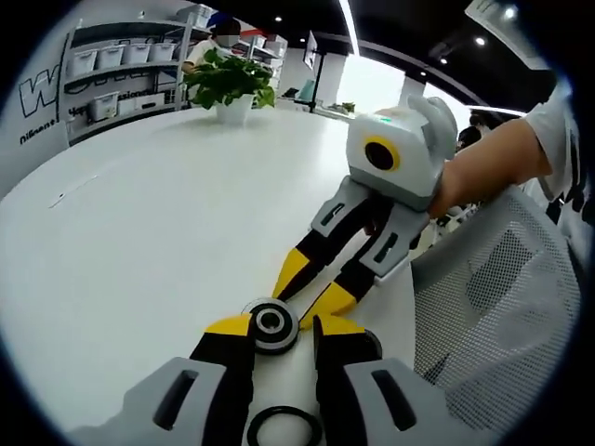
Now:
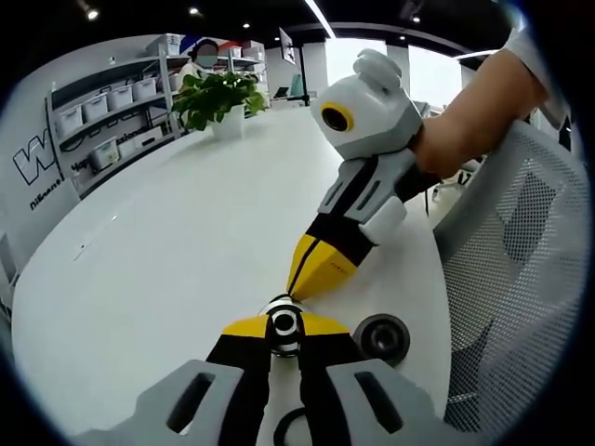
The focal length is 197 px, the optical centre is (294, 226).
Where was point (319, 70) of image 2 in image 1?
[332, 81]
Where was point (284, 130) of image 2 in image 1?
[285, 131]
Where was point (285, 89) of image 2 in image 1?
[295, 91]
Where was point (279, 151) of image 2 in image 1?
[278, 151]
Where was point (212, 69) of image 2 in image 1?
[230, 50]
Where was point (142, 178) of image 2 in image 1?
[136, 141]
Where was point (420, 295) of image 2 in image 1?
[391, 321]
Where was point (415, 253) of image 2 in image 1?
[391, 281]
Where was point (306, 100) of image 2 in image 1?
[312, 107]
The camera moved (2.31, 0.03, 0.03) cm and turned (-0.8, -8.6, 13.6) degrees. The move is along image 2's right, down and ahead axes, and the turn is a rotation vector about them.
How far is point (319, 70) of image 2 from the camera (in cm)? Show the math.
Same point in image 1: (332, 81)
Lens distortion: too large to triangulate
Depth ~ 369.5 cm
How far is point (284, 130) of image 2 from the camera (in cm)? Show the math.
Same point in image 1: (285, 131)
Lens distortion: too large to triangulate
Depth ~ 67.1 cm
